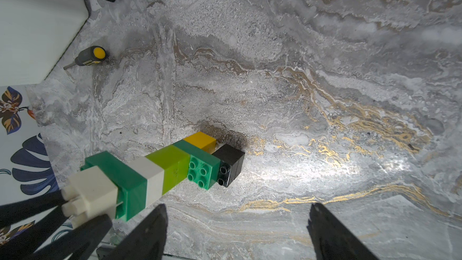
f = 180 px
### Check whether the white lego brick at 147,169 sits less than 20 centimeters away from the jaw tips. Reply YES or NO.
YES.

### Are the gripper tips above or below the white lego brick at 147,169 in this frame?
Below.

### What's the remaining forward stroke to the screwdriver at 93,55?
26.1 centimeters.

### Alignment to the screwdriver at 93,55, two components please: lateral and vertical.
Left: 26.7 centimeters, up: 3.3 centimeters.

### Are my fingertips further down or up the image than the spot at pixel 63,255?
Up.

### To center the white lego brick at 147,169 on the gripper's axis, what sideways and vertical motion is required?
Left: 9.5 centimeters, down: 3.8 centimeters.

